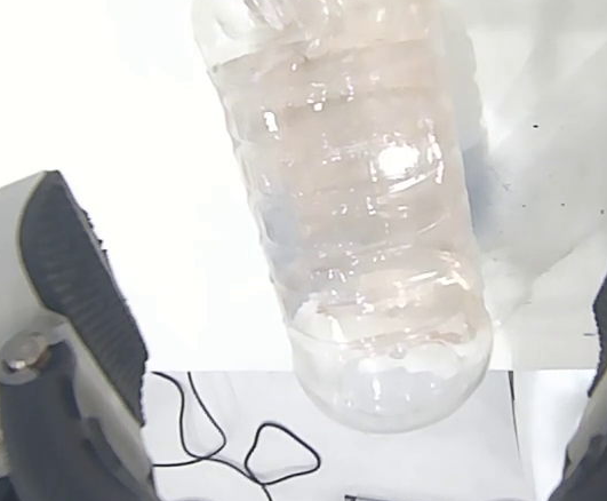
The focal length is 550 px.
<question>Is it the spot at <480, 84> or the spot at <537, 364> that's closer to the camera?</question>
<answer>the spot at <480, 84></answer>
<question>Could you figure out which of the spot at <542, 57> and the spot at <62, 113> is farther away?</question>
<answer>the spot at <62, 113></answer>
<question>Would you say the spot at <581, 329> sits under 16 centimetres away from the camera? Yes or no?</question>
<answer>no</answer>
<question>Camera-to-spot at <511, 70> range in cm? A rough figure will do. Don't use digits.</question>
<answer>seventeen centimetres</answer>
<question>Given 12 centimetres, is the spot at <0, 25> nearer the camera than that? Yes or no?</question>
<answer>no</answer>
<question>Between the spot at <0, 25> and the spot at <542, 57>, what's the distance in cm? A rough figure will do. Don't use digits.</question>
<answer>twenty centimetres</answer>
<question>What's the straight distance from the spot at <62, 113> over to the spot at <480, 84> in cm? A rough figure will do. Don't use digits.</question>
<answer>sixteen centimetres</answer>
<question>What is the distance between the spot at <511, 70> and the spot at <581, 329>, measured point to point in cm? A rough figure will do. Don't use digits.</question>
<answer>eleven centimetres</answer>
